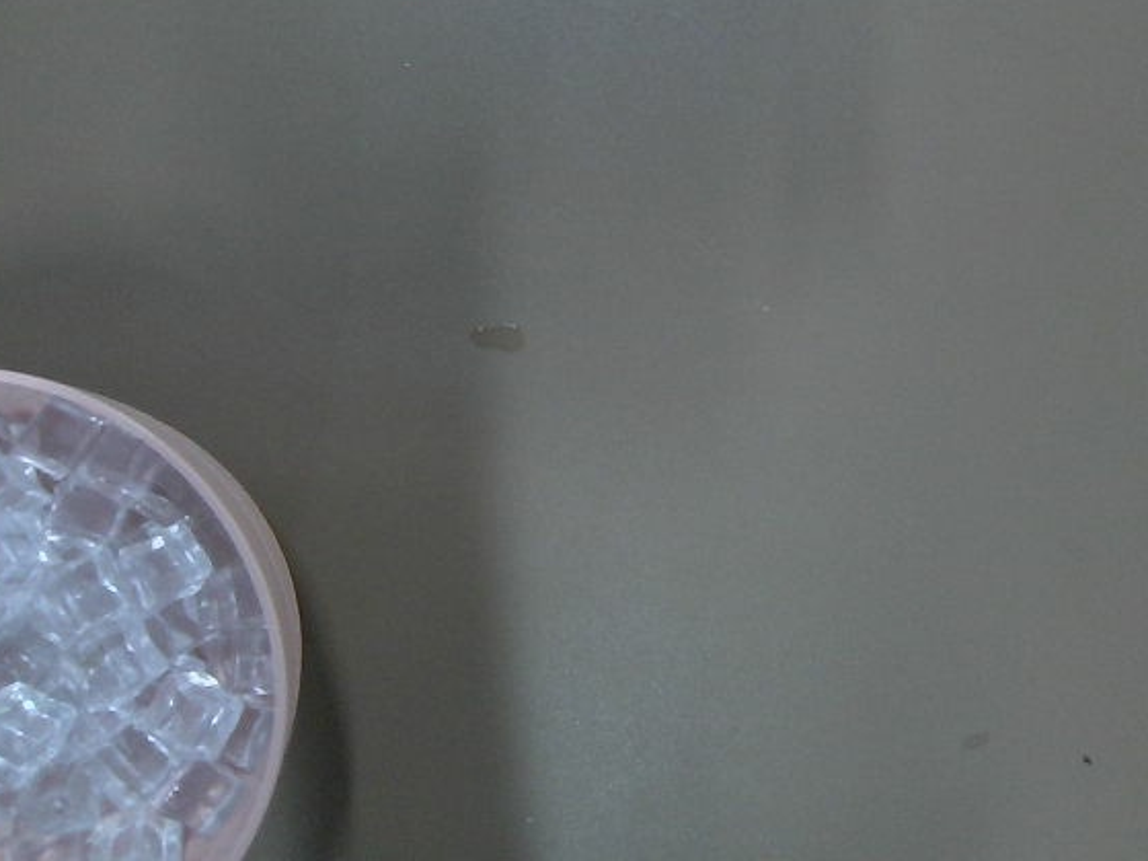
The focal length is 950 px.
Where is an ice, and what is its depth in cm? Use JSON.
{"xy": [202, 798], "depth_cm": 33.4}
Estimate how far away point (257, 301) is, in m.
0.383
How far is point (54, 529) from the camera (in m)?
0.326
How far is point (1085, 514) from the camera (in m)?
0.390
